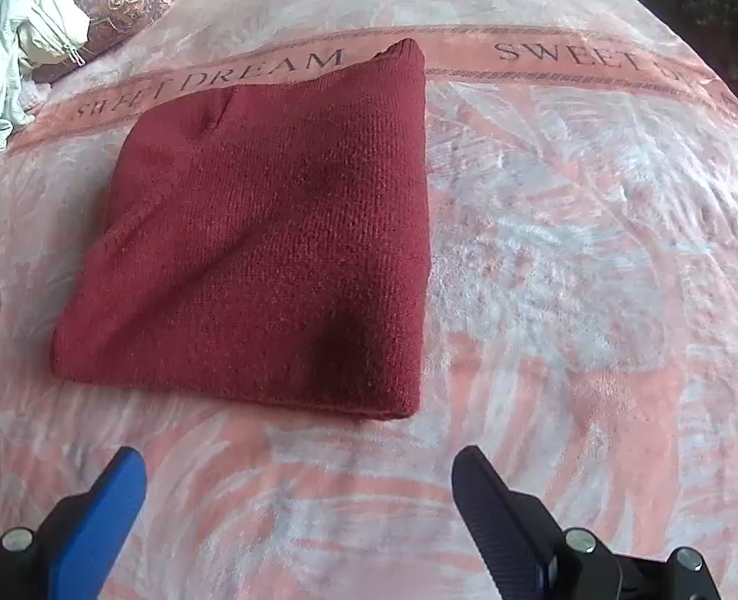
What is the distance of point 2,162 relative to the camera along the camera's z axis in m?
0.50

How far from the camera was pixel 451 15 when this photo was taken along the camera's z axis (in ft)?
1.54

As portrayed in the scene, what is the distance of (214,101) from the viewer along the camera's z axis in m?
0.32

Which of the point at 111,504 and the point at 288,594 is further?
the point at 288,594

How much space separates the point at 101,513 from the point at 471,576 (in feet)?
0.57

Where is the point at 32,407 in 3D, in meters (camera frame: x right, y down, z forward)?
(-0.263, 0.081, 0.258)

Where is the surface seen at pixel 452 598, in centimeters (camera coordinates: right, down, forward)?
(4.6, 14.1, 17.0)

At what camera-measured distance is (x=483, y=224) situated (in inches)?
11.26

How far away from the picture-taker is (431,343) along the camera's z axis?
0.24 metres

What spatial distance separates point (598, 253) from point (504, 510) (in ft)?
0.77

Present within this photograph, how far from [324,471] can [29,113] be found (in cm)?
84.7

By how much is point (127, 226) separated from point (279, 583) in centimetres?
22.8

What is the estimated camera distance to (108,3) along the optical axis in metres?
0.51

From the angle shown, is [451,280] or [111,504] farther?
[451,280]

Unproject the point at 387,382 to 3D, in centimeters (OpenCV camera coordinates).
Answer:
(0.9, 3.7, 19.3)

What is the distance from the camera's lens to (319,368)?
8.19 inches

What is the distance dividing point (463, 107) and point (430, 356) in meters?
0.24

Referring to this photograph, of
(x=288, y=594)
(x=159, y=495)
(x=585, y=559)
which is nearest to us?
(x=585, y=559)

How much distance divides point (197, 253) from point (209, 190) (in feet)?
0.15

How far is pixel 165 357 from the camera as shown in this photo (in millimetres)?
213

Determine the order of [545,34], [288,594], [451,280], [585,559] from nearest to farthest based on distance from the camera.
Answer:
[585,559] → [288,594] → [451,280] → [545,34]

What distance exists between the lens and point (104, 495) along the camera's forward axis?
7.6 centimetres

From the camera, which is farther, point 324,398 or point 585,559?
point 324,398
